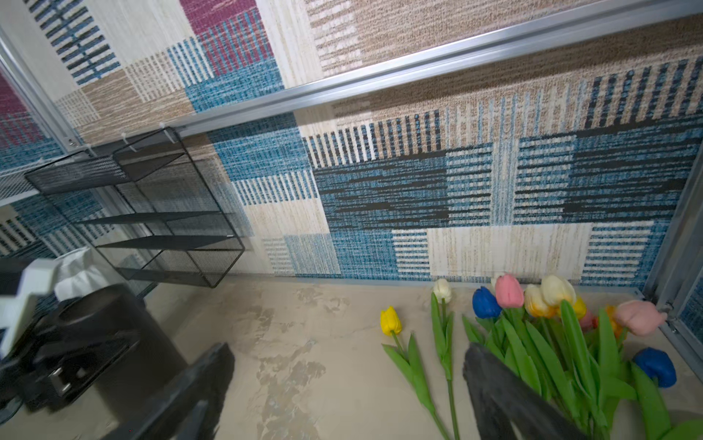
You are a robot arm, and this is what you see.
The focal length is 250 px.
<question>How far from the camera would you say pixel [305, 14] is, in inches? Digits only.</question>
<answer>14.3</answer>
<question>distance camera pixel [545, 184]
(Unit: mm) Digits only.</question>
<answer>391</answer>
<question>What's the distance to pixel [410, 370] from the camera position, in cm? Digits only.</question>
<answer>36.4</answer>
